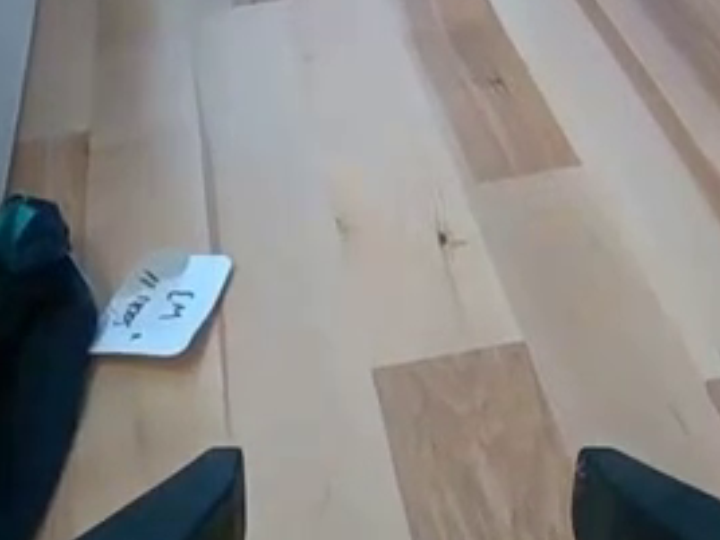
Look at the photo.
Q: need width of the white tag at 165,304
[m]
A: 0.036 m.
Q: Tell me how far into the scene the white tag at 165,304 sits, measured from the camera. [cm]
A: 27.9 cm.
